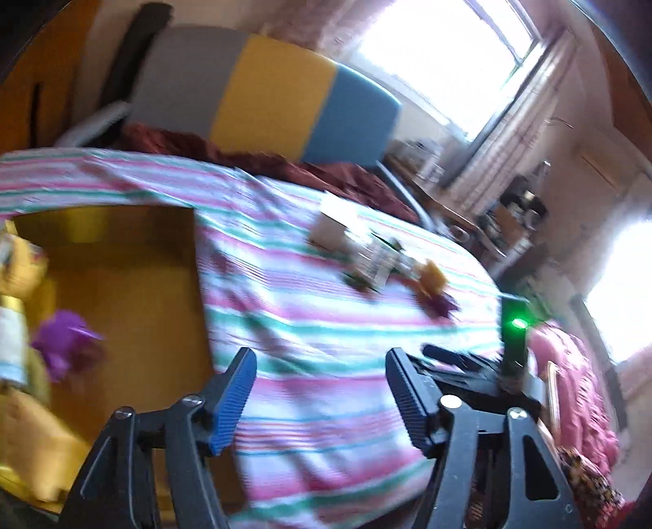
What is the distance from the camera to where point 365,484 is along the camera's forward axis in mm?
169

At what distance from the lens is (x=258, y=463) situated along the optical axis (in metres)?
0.15

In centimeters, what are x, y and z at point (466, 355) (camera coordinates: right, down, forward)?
(16.6, 8.2, 24.1)

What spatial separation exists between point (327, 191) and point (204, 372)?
478 millimetres

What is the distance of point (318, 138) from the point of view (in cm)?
88.6

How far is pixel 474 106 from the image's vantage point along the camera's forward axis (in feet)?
3.93

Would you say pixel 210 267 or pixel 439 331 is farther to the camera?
pixel 439 331

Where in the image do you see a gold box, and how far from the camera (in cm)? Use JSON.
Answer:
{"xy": [122, 277], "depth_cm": 19.7}

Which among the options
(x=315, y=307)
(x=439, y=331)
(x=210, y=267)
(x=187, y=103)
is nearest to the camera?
(x=210, y=267)

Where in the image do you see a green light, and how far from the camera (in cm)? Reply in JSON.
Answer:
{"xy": [519, 323], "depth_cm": 14.4}

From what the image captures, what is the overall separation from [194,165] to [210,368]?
1.220 feet

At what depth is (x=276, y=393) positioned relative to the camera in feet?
0.65

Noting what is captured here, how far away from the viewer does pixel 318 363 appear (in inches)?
9.31

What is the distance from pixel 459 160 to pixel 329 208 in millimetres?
1657

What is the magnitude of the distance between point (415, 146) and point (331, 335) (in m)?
1.39

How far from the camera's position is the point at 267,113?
2.480ft

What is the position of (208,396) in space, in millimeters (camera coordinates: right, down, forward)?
(-40, 40, 77)

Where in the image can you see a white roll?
(12, 338)

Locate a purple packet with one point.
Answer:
(65, 342)

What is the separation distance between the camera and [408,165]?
1.28 m

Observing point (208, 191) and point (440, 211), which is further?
point (440, 211)
